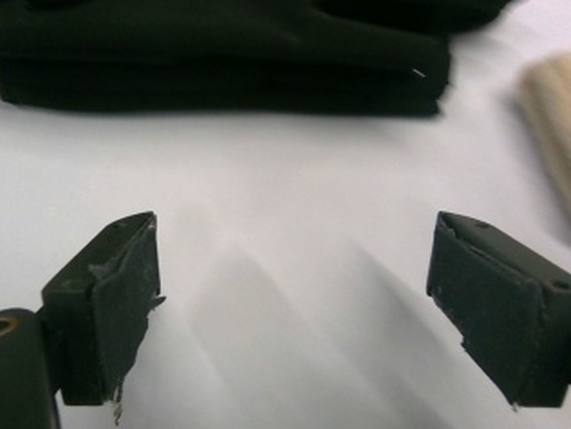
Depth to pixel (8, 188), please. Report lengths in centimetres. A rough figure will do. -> 14 cm
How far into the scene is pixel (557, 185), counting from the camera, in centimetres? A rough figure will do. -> 14 cm
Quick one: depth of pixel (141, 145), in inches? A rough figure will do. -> 6 in
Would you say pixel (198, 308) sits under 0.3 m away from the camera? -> yes
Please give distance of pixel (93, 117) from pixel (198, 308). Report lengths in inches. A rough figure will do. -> 4 in
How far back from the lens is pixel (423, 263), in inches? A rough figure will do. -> 5 in
